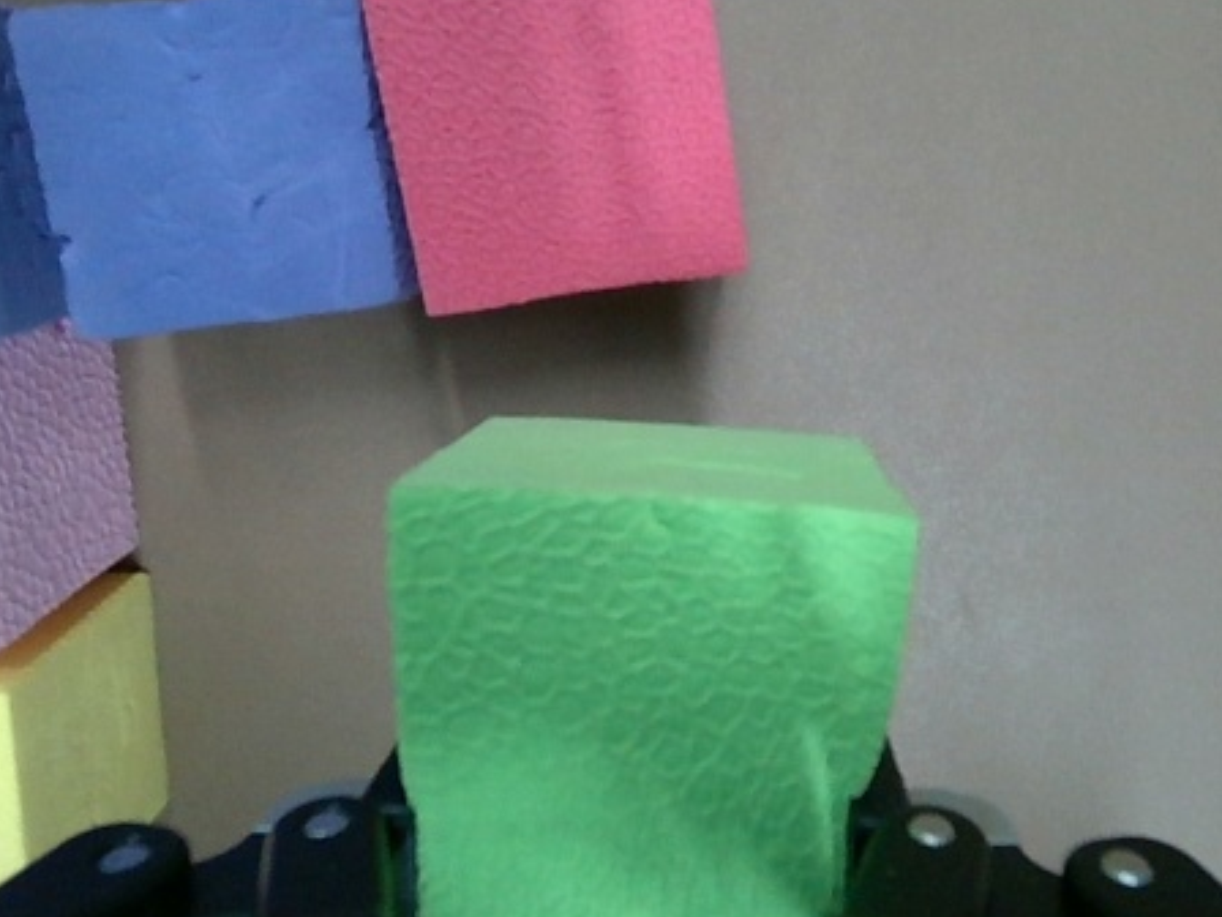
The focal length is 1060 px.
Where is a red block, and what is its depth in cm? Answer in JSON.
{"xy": [555, 124], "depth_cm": 18.6}
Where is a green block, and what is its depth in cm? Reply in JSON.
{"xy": [645, 700], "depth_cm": 11.9}
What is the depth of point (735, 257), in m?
0.194
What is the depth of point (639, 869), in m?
0.122
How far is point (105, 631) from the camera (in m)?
0.242
